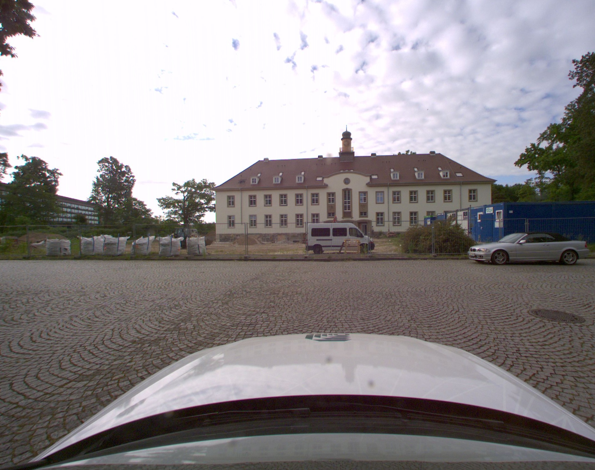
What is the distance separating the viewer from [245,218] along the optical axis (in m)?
52.1

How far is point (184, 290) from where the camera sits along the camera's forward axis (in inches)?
296

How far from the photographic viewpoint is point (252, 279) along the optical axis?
349 inches

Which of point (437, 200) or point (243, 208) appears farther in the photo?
point (243, 208)

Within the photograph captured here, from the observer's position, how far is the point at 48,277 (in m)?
10.9

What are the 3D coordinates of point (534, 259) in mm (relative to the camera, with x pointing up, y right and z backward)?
(-990, 9684, -10072)

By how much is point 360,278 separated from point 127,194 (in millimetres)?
86760

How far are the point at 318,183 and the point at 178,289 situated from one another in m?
44.1

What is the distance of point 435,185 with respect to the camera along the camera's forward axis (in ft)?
148

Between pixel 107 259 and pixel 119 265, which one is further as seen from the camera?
pixel 107 259

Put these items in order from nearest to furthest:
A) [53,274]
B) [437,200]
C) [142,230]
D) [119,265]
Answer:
1. [53,274]
2. [119,265]
3. [437,200]
4. [142,230]

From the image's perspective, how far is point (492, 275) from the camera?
8.14 m

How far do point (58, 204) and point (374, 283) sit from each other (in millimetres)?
92936

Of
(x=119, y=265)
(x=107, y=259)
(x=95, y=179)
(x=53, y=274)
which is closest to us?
(x=53, y=274)

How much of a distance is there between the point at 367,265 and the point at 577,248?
27.9 feet

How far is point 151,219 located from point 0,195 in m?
35.5

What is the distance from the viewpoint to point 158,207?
3182 inches

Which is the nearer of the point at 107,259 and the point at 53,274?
the point at 53,274

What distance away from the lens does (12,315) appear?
19.8 ft

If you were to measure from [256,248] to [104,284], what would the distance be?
22094 mm

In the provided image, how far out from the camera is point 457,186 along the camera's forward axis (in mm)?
44454

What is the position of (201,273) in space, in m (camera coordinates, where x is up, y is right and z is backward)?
(-1.41, -3.50, -10.46)

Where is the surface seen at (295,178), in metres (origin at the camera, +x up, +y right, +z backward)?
(10.77, -0.06, -52.27)
